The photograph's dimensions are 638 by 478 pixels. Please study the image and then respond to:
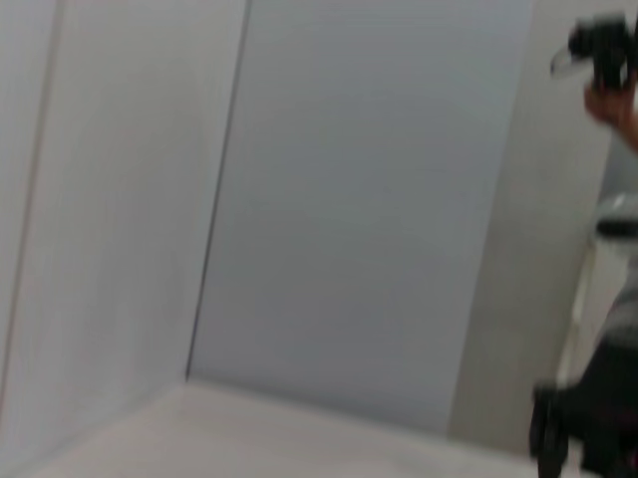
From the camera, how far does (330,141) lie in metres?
0.85

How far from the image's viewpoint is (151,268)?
72.0 cm

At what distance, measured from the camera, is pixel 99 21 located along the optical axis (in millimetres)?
547

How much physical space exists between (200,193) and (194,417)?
294 mm

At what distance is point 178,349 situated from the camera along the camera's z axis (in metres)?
0.84

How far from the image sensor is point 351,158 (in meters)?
0.85

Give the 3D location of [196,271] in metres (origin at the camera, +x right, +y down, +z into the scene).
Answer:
(-0.161, 0.041, 0.847)

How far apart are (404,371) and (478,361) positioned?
85.7 centimetres

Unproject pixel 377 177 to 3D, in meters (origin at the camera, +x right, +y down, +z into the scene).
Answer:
(0.090, -0.090, 0.845)

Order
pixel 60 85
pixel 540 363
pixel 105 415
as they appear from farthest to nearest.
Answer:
pixel 540 363, pixel 105 415, pixel 60 85

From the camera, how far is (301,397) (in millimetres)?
867

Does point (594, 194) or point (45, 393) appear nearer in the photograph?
point (45, 393)

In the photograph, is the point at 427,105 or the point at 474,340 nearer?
the point at 427,105

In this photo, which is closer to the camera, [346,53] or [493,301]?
[346,53]

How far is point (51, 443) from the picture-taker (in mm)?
595

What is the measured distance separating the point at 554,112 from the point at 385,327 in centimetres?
114.1

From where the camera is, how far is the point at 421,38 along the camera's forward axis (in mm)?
841

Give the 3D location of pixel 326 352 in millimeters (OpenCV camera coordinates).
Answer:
(20, 157, 860)

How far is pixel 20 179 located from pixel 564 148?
153.5 centimetres

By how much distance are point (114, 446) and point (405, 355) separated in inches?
15.66

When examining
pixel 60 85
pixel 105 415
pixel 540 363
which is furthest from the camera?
pixel 540 363

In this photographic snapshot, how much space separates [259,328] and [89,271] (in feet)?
1.04

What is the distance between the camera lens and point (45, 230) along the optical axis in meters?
0.52
